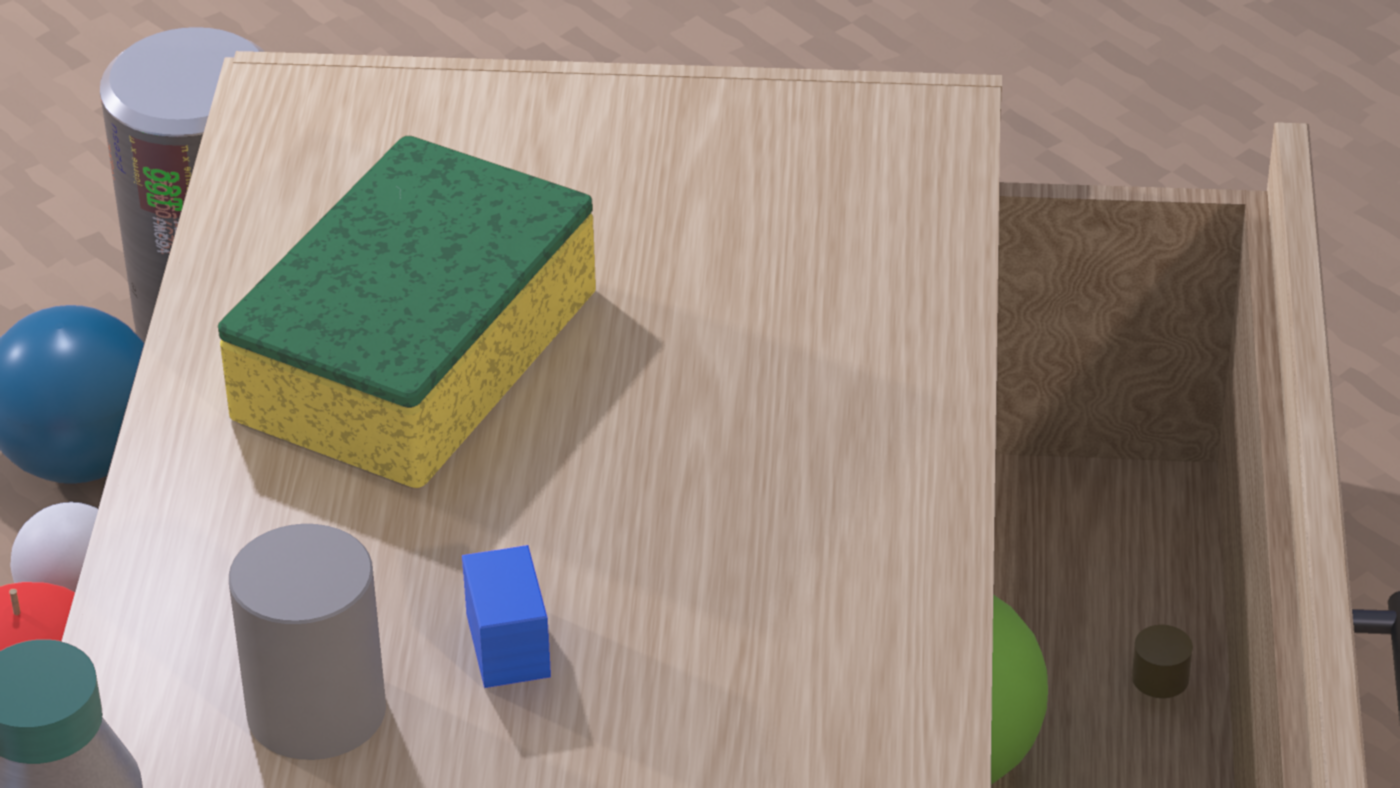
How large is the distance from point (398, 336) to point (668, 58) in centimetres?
48.6

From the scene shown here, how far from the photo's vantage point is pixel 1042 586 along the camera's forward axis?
4.409 ft

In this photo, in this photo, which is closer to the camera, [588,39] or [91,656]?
[91,656]

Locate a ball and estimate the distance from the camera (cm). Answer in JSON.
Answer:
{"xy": [66, 391], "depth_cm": 136.0}

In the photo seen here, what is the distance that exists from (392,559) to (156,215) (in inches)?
12.60

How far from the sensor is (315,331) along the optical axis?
114.5 cm

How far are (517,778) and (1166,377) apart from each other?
1.307 ft

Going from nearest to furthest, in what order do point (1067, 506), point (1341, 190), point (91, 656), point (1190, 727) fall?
point (91, 656)
point (1190, 727)
point (1067, 506)
point (1341, 190)

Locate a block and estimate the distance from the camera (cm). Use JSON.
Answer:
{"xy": [506, 616], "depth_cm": 107.0}

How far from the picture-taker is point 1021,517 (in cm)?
137.1

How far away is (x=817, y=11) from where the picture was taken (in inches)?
64.14

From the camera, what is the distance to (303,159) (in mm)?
1275

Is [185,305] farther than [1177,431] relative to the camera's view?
No

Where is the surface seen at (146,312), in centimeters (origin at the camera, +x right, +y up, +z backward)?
(-21.5, 3.2, -144.3)

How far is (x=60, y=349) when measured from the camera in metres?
1.36

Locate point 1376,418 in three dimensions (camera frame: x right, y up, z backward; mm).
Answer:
(259, -9, -1424)

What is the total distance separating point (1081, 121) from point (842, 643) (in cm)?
52.1

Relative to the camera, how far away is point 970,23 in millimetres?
1621

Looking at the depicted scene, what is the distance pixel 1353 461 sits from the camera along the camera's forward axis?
140.6 cm
